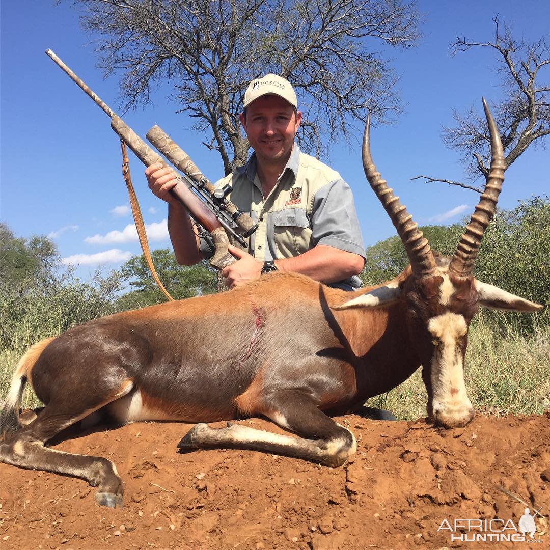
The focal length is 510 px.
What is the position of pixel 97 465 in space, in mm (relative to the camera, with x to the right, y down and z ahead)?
(-1246, 1332, 3557)

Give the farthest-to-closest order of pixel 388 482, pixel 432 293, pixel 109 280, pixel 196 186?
pixel 109 280 > pixel 196 186 > pixel 432 293 > pixel 388 482

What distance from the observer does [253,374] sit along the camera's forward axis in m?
4.06

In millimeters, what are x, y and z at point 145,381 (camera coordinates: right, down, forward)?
(-1045, 860, 4113)

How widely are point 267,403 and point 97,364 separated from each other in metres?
1.36

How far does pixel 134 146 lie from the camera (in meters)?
6.12

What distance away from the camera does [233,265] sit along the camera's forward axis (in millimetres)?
5074

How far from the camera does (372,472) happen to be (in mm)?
3006

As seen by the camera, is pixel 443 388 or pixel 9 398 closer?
pixel 443 388

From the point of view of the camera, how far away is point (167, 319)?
4.34 m

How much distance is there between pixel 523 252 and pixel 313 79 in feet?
28.3

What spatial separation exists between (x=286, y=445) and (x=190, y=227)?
133 inches

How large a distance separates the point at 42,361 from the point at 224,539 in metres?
2.30

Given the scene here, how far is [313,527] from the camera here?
2660 millimetres

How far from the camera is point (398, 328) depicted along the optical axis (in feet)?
13.4

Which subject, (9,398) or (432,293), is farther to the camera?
(9,398)

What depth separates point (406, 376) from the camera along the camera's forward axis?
4.15m

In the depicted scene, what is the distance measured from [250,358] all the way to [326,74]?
12824 mm

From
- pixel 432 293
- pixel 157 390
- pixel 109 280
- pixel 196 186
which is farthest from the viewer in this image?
pixel 109 280

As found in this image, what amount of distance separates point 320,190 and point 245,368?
7.35 ft

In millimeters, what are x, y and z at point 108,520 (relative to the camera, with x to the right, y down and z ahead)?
(-991, 1461, 3027)

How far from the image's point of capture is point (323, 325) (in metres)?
4.16

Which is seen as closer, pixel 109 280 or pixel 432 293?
pixel 432 293
